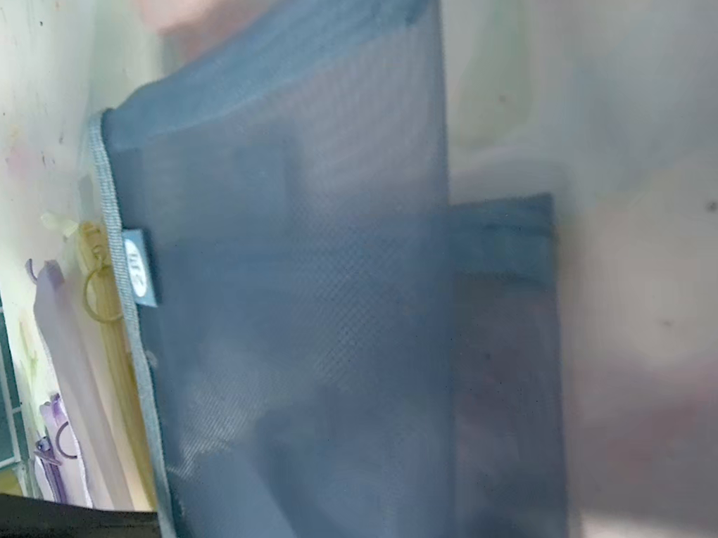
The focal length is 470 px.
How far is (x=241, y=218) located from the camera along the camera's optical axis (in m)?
0.094

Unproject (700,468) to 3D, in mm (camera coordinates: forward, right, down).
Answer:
(73, 47, 27)

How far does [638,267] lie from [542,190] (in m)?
0.017

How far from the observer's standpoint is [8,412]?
1.736ft

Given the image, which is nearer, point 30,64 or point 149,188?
point 149,188

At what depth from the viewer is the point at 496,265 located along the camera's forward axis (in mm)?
88

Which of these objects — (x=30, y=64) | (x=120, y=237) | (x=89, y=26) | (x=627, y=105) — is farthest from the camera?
(x=30, y=64)

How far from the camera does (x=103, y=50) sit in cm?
18.3

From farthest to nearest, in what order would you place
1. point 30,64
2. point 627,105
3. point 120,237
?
point 30,64
point 120,237
point 627,105

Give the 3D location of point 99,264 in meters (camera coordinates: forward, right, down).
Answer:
(0.189, -0.111, -0.002)

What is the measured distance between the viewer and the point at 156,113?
0.104 metres

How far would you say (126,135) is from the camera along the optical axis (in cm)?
11.0

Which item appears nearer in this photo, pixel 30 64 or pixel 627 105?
pixel 627 105

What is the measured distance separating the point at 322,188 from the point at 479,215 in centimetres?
2.8

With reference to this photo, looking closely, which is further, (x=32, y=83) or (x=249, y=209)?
(x=32, y=83)

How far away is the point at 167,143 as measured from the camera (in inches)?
4.07

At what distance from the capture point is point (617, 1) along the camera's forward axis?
0.234ft

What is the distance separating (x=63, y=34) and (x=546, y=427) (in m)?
0.247

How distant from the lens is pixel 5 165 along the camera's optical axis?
0.333 metres

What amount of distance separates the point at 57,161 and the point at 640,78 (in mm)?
274

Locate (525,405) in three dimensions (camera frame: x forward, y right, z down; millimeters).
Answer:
(89, 29, 23)
